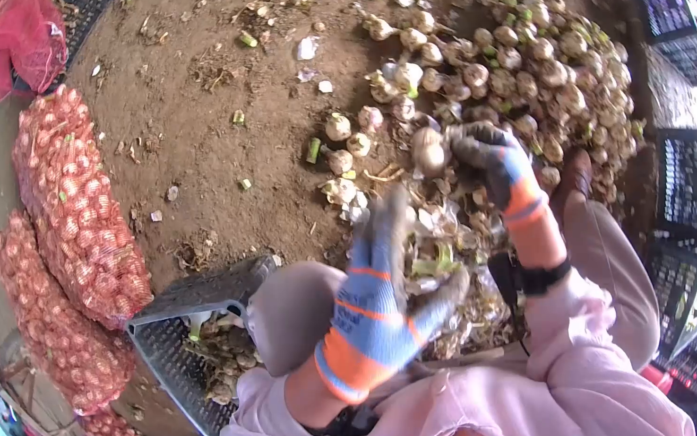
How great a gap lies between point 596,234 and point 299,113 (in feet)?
2.096

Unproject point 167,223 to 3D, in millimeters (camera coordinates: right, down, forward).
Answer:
(-444, 13, 611)

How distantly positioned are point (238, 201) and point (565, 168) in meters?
0.777

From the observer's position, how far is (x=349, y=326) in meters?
0.200

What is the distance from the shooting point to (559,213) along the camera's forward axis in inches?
22.46

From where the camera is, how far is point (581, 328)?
0.733ft

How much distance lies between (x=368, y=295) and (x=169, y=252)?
2.050ft

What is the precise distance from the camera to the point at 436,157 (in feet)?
0.934

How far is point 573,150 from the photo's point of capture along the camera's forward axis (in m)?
0.539

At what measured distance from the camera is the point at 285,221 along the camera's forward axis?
60.6cm

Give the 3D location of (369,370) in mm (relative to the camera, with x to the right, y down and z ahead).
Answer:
(15, 110, 188)

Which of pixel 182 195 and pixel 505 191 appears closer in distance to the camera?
pixel 505 191

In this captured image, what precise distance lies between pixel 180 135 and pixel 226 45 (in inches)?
8.98

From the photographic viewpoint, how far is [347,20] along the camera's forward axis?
20.92 inches

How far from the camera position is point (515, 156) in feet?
0.851

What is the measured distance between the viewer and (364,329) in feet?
0.630

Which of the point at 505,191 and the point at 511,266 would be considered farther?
the point at 511,266

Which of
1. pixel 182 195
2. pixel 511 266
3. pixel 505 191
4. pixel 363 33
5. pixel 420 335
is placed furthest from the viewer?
pixel 182 195

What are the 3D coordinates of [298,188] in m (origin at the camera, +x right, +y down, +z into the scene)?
(-0.102, -0.060, 0.590)

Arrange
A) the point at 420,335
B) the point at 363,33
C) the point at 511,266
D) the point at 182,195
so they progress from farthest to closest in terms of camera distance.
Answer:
the point at 182,195 > the point at 363,33 > the point at 511,266 > the point at 420,335

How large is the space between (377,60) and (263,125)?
0.290m

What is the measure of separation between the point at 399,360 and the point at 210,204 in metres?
0.557

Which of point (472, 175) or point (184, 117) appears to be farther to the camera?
point (184, 117)
